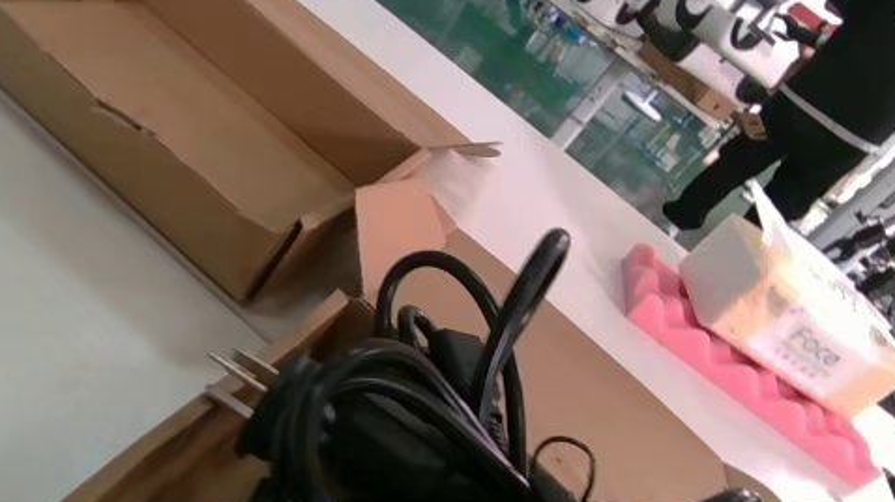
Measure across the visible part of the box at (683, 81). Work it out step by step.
Physical size ≈ 26.9 cm
Endpoints: (639, 51), (730, 114)
Apparent size = √((730 - 639)² + (114 - 51)²) = 111 px
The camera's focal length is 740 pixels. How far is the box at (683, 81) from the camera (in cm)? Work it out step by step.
Depth = focal length · physical size / apparent size = 740 · 26.9 / 111 = 179.3 cm
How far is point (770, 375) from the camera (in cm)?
57.9
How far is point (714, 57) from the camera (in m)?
1.73
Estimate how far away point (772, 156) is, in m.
2.49
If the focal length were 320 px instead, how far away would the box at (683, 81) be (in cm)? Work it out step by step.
Depth = focal length · physical size / apparent size = 320 · 26.9 / 111 = 77.5 cm
